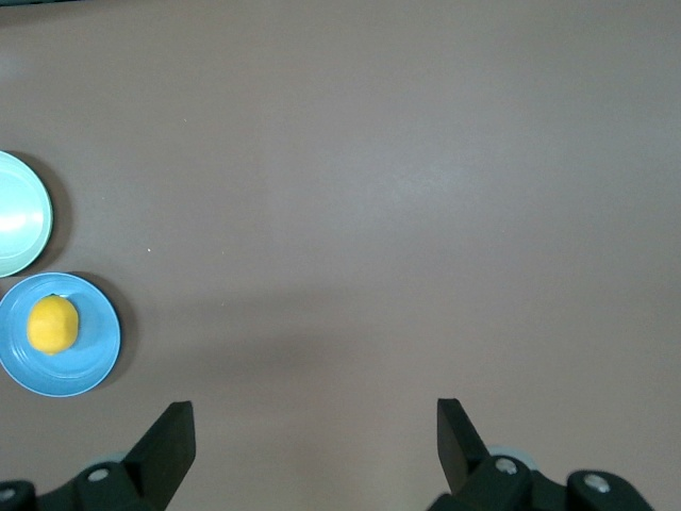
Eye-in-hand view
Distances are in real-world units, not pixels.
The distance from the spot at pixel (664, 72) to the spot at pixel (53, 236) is 0.980 meters.
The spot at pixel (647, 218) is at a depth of 0.637 meters.
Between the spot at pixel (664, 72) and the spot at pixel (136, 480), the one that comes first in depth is the spot at pixel (136, 480).
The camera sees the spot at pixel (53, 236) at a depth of 0.651 meters.
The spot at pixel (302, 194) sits 0.641 meters from the camera.
